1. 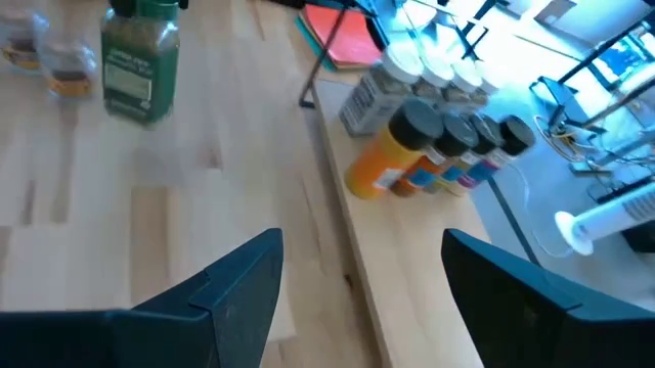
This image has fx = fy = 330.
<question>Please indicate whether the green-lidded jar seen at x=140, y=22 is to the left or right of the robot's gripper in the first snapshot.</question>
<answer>left</answer>
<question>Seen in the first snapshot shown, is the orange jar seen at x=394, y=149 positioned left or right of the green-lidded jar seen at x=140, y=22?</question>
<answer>right</answer>
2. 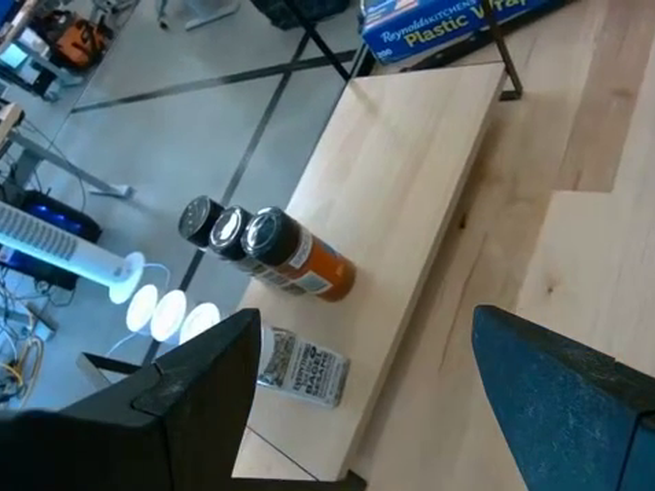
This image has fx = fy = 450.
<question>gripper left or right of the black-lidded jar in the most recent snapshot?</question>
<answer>right</answer>
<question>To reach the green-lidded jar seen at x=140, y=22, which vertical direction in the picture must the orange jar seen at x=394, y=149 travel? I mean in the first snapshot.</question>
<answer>up</answer>
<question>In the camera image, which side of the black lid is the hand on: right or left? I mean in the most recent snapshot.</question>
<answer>right</answer>
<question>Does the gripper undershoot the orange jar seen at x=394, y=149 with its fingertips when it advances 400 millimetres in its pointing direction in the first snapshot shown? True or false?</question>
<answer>false</answer>
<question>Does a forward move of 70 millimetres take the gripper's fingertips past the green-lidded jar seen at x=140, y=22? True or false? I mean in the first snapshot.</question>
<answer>false</answer>
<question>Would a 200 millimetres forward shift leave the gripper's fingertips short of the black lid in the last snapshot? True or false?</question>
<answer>true</answer>
